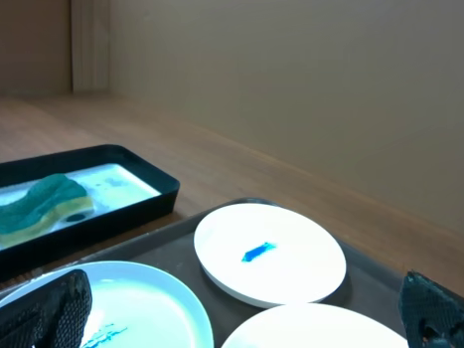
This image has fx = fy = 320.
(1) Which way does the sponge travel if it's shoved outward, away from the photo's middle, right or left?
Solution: left
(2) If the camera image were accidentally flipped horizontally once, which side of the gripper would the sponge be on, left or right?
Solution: right
